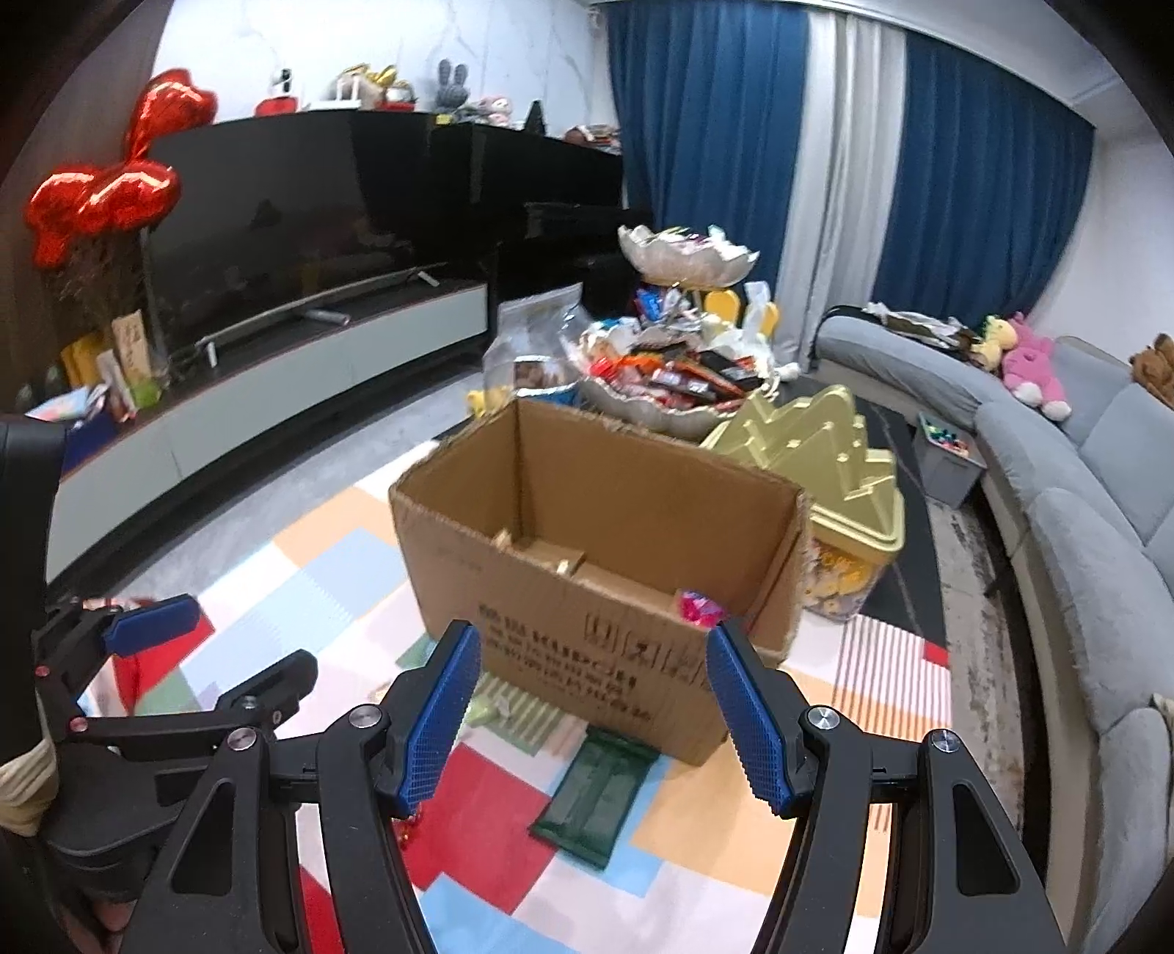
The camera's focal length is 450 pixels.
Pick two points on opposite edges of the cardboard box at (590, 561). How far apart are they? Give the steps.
Real size ≈ 20.0 cm
Edge pixels: (536, 694), (645, 431)
Size in pixels = √((645 − 536)² + (694 − 431)²) = 285 px
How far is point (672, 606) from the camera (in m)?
0.368
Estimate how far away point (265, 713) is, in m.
0.101
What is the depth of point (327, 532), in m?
0.425
